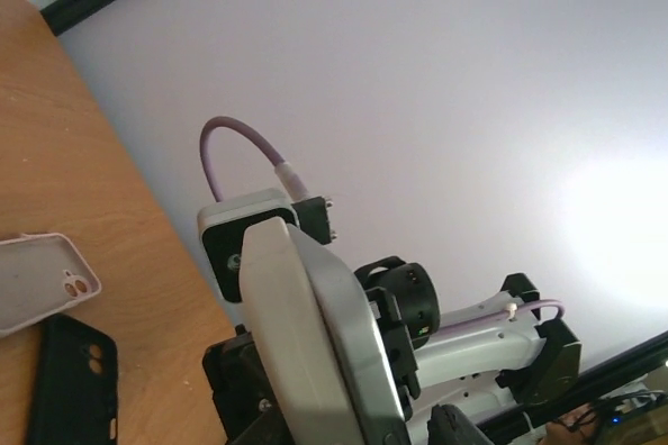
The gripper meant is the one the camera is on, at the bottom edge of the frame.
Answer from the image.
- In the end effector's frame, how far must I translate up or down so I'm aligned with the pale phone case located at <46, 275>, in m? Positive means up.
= -0.108
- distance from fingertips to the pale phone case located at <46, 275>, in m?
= 0.441
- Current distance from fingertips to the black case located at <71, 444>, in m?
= 0.360
